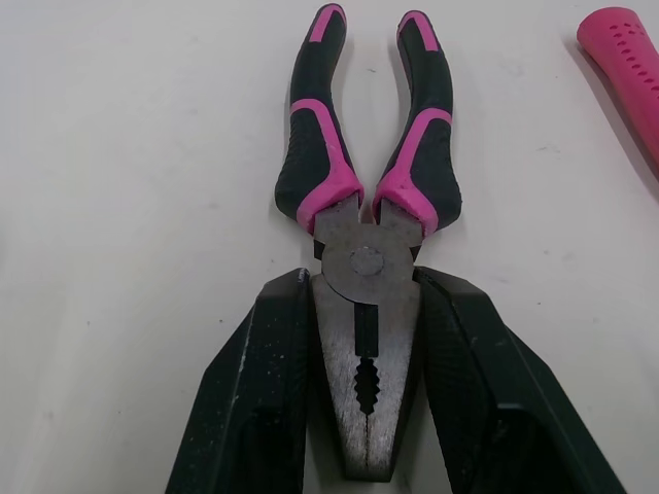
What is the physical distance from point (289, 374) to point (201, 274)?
5.4 cm

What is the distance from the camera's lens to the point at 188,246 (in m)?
0.111

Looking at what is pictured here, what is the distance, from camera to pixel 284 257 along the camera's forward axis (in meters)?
0.112

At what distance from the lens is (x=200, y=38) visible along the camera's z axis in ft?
0.542

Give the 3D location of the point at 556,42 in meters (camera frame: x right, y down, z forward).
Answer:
(0.098, -0.090, 0.172)

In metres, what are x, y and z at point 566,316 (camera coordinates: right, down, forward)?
(0.062, 0.018, 0.105)

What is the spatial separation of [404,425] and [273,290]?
0.118ft

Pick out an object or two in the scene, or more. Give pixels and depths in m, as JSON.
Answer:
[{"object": "pliers", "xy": [361, 257], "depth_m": 0.090}]

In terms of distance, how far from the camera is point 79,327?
0.097 metres

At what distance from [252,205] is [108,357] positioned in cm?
5.5

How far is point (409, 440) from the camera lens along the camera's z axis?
86 millimetres

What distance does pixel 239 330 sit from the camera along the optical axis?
0.071 m

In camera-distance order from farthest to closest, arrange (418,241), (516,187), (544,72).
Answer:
(544,72)
(516,187)
(418,241)

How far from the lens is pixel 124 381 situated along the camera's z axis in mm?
92

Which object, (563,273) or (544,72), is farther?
(544,72)

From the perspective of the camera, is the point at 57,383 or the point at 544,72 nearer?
the point at 57,383

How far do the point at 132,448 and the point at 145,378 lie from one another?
1.5cm

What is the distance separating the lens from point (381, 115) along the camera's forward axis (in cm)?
14.3
